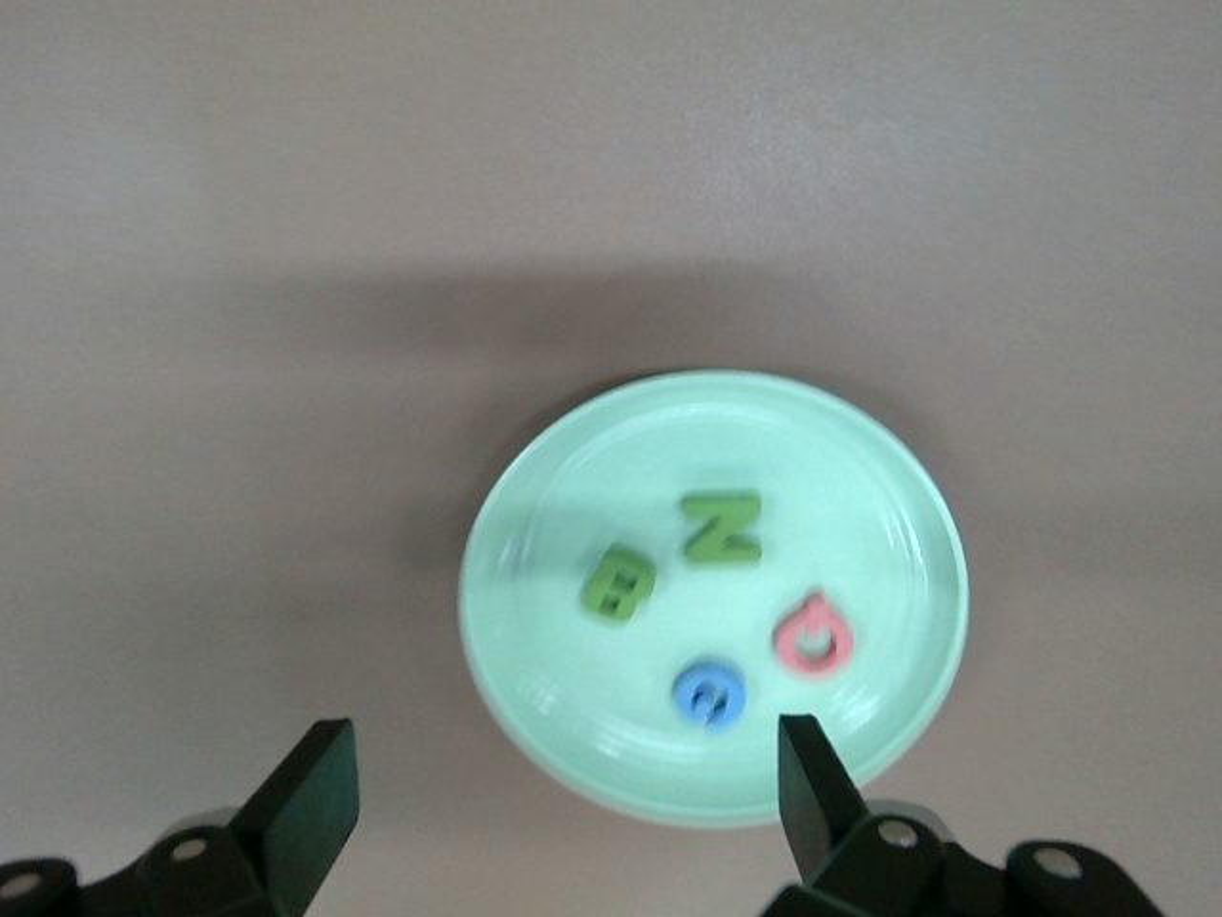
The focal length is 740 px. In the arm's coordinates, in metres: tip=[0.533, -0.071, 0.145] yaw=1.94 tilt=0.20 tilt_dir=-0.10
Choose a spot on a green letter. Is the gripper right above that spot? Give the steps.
Green letter: pixel (718, 543)
Where the gripper would land: (617, 504)
Gap right in the picture: about 0.041 m
Gap up in the picture: about -0.015 m
Picture right, in the arm's axes = (cos(yaw), sin(yaw)) = (cos(1.94), sin(1.94)) = (-0.361, 0.933)
Picture up, in the arm's axes = (-sin(yaw), cos(yaw)) = (-0.933, -0.361)
Move = gap right * picture right + gap up * picture up = 0.041 * (-0.361, 0.933) + (-0.015) * (-0.933, -0.361) = (-0.001, 0.044) m
Target = tip + move = (0.533, -0.071) + (-0.001, 0.044) = (0.532, -0.027) m
Length of the move = sqrt((-0.001)^2 + 0.044^2) = 0.044 m
Lined up (within 0.02 m)? 0.044 >= 0.02, so no
